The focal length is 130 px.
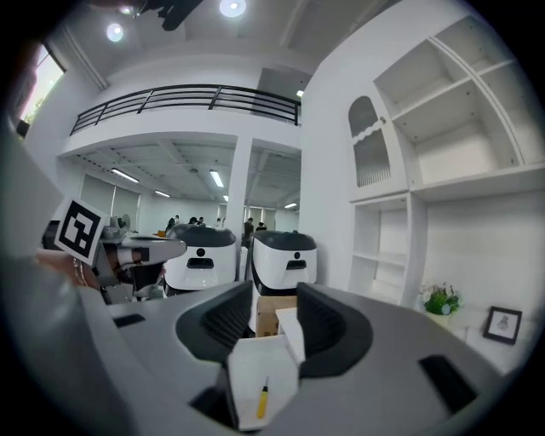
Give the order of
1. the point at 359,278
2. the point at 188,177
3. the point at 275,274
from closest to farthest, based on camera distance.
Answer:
the point at 359,278, the point at 275,274, the point at 188,177

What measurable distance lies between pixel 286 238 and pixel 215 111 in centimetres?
211.1

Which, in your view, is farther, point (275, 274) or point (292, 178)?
point (292, 178)

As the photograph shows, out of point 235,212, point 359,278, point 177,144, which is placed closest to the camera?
point 359,278

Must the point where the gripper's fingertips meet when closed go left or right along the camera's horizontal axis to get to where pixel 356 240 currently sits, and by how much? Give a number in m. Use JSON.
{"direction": "right", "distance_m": 0.406}

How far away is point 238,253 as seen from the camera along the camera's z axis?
146.7 cm

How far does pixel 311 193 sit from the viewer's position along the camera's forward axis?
1489 millimetres

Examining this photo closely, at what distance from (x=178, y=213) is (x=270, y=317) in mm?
6332

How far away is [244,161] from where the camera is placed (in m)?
1.606

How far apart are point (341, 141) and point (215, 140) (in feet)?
5.595

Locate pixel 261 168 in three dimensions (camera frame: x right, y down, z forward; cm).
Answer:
(-31.0, -111.8, 270.4)

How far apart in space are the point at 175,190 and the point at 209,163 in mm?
3235

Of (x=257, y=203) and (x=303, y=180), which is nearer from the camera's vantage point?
(x=303, y=180)

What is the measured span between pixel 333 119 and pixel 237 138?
128.8cm

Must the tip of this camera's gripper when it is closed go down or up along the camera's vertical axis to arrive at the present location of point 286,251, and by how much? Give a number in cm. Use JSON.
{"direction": "down", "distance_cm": 17.9}

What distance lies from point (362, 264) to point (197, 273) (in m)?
0.968

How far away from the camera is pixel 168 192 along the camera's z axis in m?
4.676

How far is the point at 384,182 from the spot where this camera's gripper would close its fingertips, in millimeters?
570

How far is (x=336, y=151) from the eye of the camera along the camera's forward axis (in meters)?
1.050

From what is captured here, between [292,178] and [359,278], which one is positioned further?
[292,178]

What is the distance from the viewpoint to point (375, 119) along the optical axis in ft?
1.346

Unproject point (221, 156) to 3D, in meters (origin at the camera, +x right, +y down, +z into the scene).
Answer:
(-1.157, -1.363, 2.511)

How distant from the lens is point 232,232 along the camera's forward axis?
4.921 feet

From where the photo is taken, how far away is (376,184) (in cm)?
44.5

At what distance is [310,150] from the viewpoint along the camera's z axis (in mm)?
1574

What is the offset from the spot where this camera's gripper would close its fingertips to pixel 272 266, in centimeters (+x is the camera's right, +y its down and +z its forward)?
(-1.4, 27.8, 76.0)

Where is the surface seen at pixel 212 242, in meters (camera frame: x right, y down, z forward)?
(-0.408, 0.153, 0.781)
